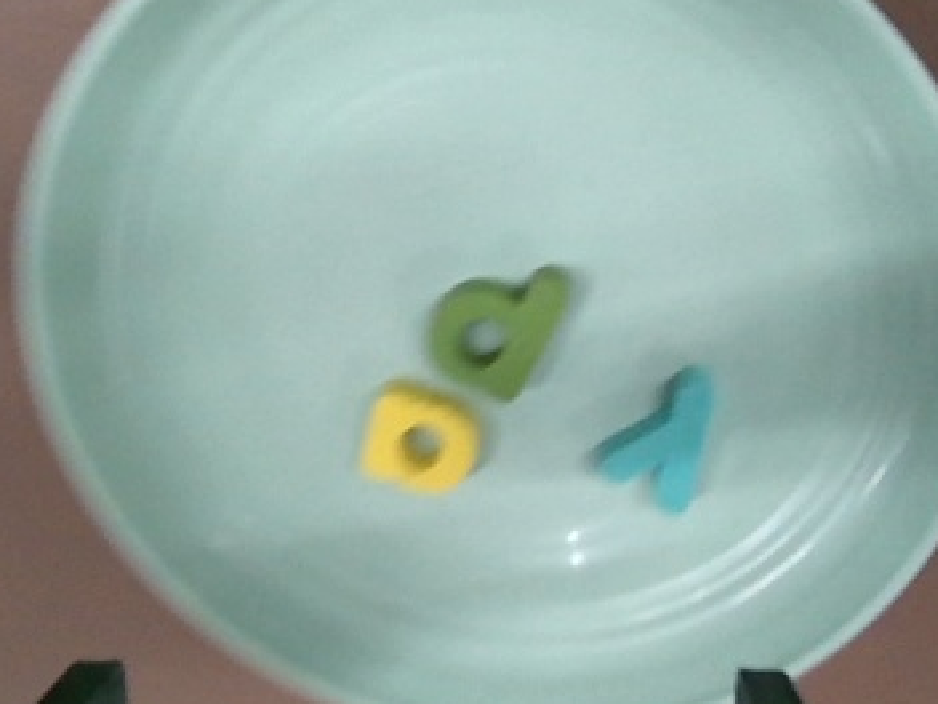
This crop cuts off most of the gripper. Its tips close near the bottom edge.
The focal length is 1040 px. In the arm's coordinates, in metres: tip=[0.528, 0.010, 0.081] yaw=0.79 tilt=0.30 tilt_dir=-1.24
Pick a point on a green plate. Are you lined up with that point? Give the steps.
Green plate: pixel (427, 70)
Spot straight below the gripper: (504, 440)
Offset right in the picture ~ -0.014 m
Offset up in the picture ~ 0.085 m
Picture right, in the arm's axes = (cos(yaw), sin(yaw)) = (cos(0.79), sin(0.79)) = (0.704, 0.710)
Picture up, in the arm's axes = (-sin(yaw), cos(yaw)) = (-0.710, 0.704)
Move = offset right * picture right + offset up * picture up = -0.014 * (0.704, 0.710) + 0.085 * (-0.710, 0.704) = (-0.070, 0.050) m
New position = tip + move = (0.528, 0.010) + (-0.070, 0.050) = (0.458, 0.060) m
Length of the move = sqrt((-0.070)**2 + 0.050**2) = 0.086 m
Lined up (within 0.02 m)? 0.086 >= 0.02, so no
